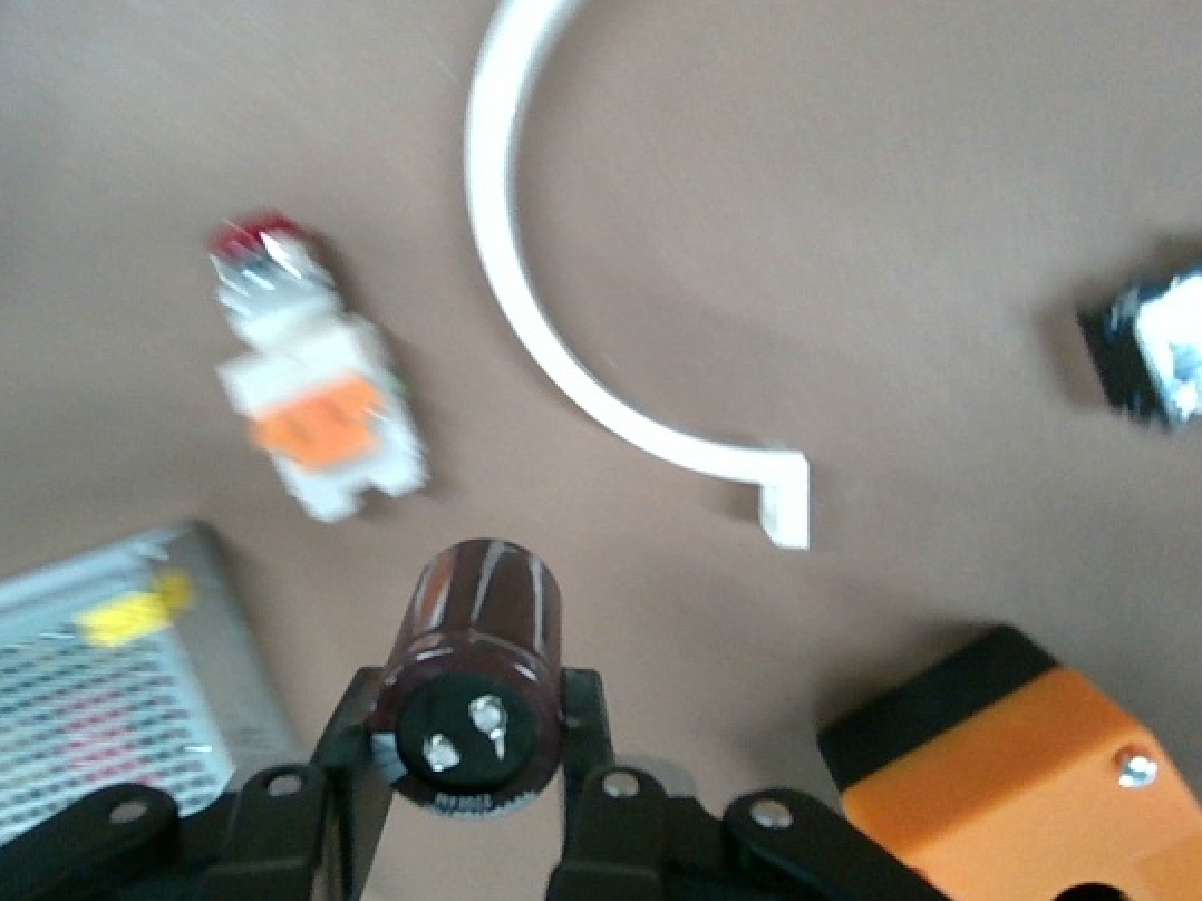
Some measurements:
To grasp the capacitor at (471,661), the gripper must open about 2.8 cm.
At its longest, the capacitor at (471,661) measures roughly 5.0 cm.
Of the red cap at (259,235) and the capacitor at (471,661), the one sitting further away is the red cap.
